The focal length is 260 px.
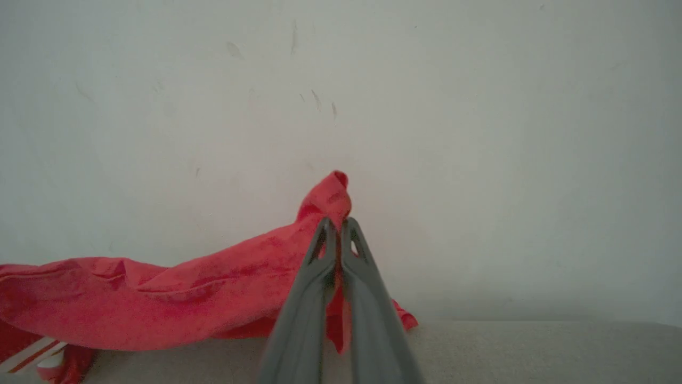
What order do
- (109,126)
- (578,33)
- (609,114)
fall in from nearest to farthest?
1. (578,33)
2. (609,114)
3. (109,126)

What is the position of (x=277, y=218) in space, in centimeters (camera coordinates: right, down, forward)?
(-7.9, 3.6, 34.2)

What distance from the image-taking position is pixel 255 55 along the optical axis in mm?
254

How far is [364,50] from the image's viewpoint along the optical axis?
0.241 m

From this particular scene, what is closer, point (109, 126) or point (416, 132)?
point (416, 132)

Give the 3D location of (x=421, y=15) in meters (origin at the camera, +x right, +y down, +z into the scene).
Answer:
(0.071, -0.151, 0.224)

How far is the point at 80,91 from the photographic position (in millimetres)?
291

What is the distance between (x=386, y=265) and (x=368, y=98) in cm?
21.8

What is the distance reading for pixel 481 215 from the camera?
30.5 cm

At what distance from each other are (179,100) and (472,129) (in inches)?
12.20

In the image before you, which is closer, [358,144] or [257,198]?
[358,144]

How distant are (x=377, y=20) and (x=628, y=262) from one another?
41.5 centimetres

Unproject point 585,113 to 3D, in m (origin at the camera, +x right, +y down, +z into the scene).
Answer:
(0.236, -0.074, 0.243)

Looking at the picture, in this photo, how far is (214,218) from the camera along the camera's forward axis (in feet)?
1.158

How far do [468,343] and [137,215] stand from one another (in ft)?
1.468

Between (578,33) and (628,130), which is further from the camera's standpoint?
(628,130)

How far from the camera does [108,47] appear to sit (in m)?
0.265

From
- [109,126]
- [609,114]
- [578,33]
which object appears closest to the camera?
[578,33]

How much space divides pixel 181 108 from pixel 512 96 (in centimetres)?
34.0

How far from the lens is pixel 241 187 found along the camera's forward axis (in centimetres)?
32.5

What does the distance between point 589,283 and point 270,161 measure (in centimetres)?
43.8

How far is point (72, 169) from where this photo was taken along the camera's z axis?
0.346 m

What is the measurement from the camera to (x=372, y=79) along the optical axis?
0.826 ft
